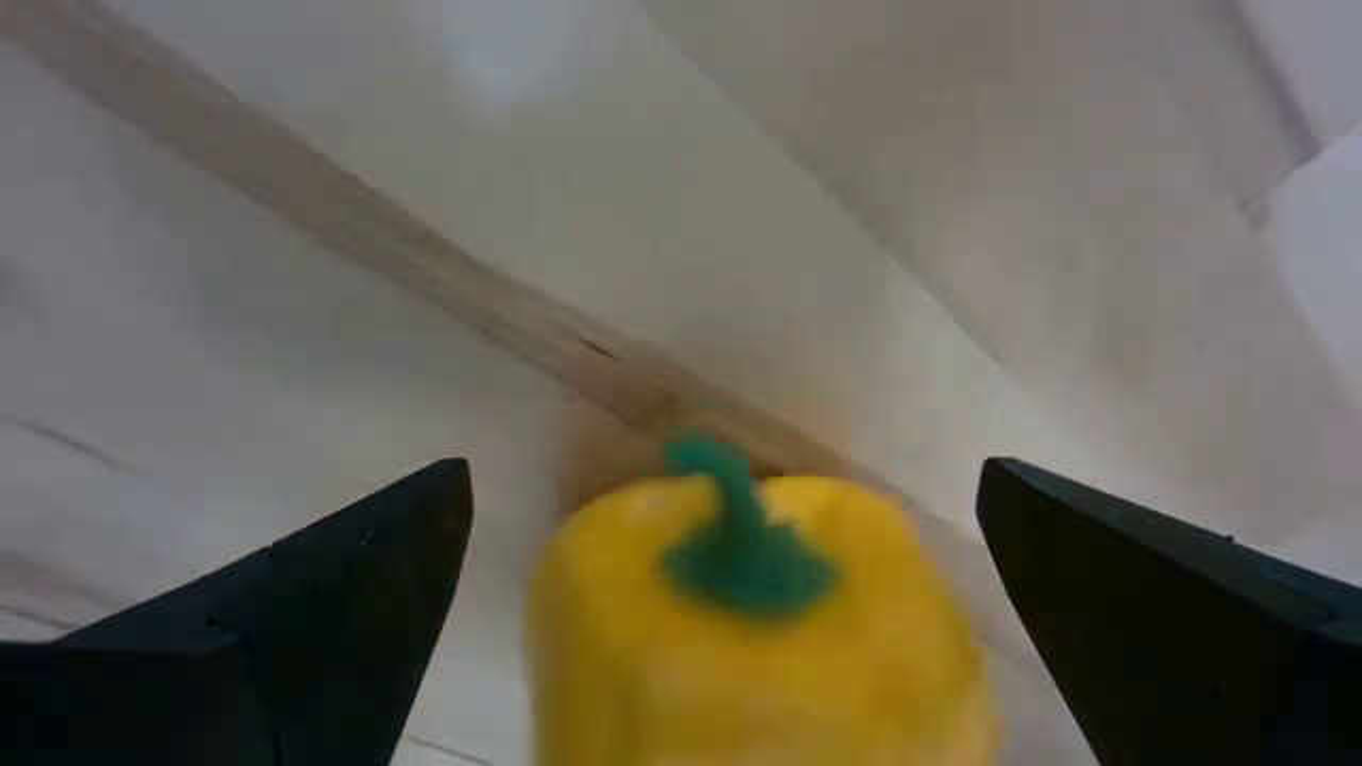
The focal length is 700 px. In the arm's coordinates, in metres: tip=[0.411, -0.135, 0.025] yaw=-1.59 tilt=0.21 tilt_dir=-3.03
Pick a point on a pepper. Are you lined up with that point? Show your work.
Pepper: at (760, 607)
Where the gripper would land: (730, 391)
Gap right in the picture ≈ 0.004 m
Gap up in the picture ≈ -0.026 m
Picture right, in the arm's axes = (cos(yaw), sin(yaw)) = (cos(-1.59), sin(-1.59)) = (-0.019, -1.000)
Picture up, in the arm's axes = (-sin(yaw), cos(yaw)) = (1.000, -0.019)
Move = gap right × picture right + gap up × picture up = 0.004 × (-0.019, -1.000) + (-0.026) × (1.000, -0.019) = (-0.026, -0.004) m
Goal = tip + move = (0.411, -0.135) + (-0.026, -0.004) = (0.385, -0.139) m
Distance to move = √((-0.026)² + (-0.004)²) = 0.026 m
Lined up (within 0.02 m)? 0.026 ≥ 0.02, so no
